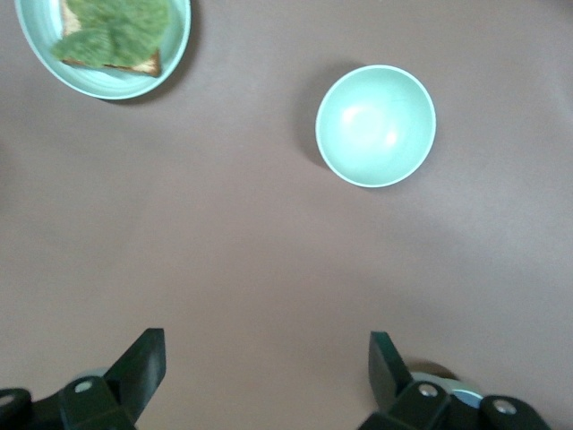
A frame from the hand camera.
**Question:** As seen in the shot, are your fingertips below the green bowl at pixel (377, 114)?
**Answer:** Yes.

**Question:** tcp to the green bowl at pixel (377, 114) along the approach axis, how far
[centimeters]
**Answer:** Roughly 28.6cm.

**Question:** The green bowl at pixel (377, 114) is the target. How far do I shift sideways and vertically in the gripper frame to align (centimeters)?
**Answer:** Right: 12.0cm, up: 16.9cm.

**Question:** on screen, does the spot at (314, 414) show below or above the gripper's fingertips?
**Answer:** Below.

